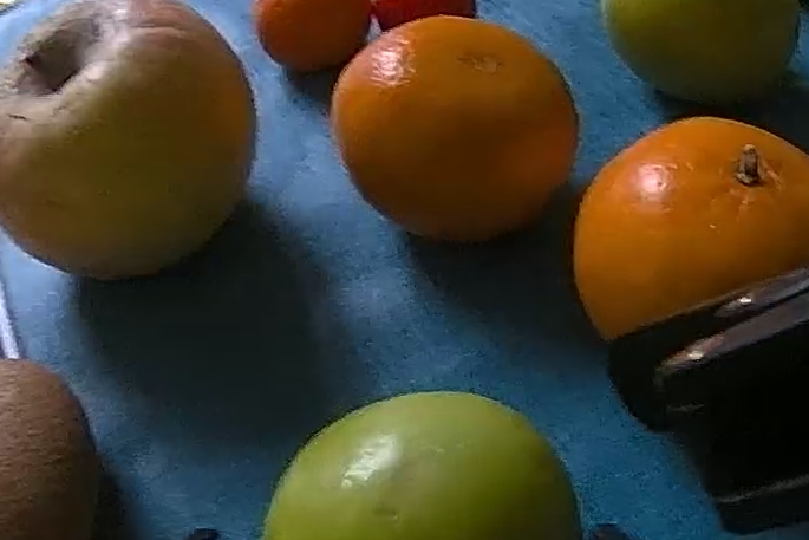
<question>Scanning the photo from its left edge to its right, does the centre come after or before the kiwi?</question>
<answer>After.</answer>
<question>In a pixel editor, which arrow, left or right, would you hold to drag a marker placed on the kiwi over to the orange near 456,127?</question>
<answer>Right.</answer>
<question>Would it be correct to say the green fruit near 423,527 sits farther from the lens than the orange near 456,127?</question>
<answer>No.</answer>
